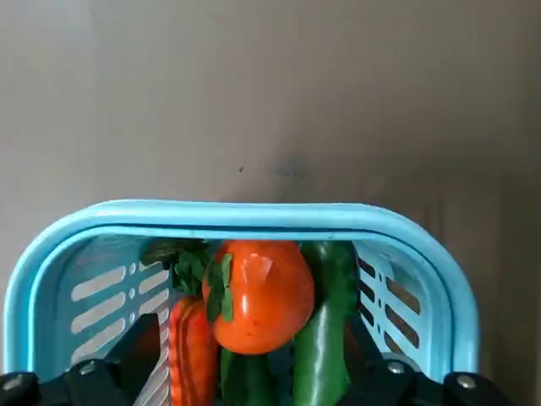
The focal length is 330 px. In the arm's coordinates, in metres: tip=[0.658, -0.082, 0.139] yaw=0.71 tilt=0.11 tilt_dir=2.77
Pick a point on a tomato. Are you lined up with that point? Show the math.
Tomato: at (271, 282)
Where the gripper would land: (262, 291)
Gap right in the image ≈ 0.006 m
Gap up in the image ≈ 0.004 m
Image right, in the arm's axes = (cos(yaw), sin(yaw)) = (cos(0.71), sin(0.71)) = (0.758, 0.652)
Image up, in the arm's axes = (-sin(yaw), cos(yaw)) = (-0.652, 0.758)
Move = gap right × image right + gap up × image up = 0.006 × (0.758, 0.652) + 0.004 × (-0.652, 0.758) = (0.002, 0.007) m
New position = tip + move = (0.658, -0.082) + (0.002, 0.007) = (0.660, -0.075) m
Distance to move = √(0.002² + 0.007²) = 0.007 m
Lined up (within 0.02 m)? 0.007 < 0.02, so yes
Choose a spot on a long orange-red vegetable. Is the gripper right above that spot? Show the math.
Long orange-red vegetable: at (192, 342)
Where the gripper would land: (262, 291)
Gap right in the image ≈ -0.056 m
Gap up in the image ≈ -0.052 m
Image right, in the arm's axes = (cos(yaw), sin(yaw)) = (cos(0.71), sin(0.71)) = (0.758, 0.652)
Image up, in the arm's axes = (-sin(yaw), cos(yaw)) = (-0.652, 0.758)
Move = gap right × image right + gap up × image up = -0.056 × (0.758, 0.652) + (-0.052) × (-0.652, 0.758) = (-0.009, -0.076) m
New position = tip + move = (0.658, -0.082) + (-0.009, -0.076) = (0.649, -0.158) m
Distance to move = √((-0.009)² + (-0.076)²) = 0.077 m
Lined up (within 0.02 m)? 0.077 ≥ 0.02, so no
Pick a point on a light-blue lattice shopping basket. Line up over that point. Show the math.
Light-blue lattice shopping basket: at (81, 285)
Where the gripper would land: (262, 291)
Gap right in the image ≈ -0.095 m
Gap up in the image ≈ 0.011 m
Image right, in the arm's axes = (cos(yaw), sin(yaw)) = (cos(0.71), sin(0.71)) = (0.758, 0.652)
Image up, in the arm's axes = (-sin(yaw), cos(yaw)) = (-0.652, 0.758)
Move = gap right × image right + gap up × image up = -0.095 × (0.758, 0.652) + 0.011 × (-0.652, 0.758) = (-0.079, -0.054) m
New position = tip + move = (0.658, -0.082) + (-0.079, -0.054) = (0.579, -0.136) m
Distance to move = √((-0.079)² + (-0.054)²) = 0.096 m
Lined up before the move (within 0.02 m)? 0.096 ≥ 0.02, so no
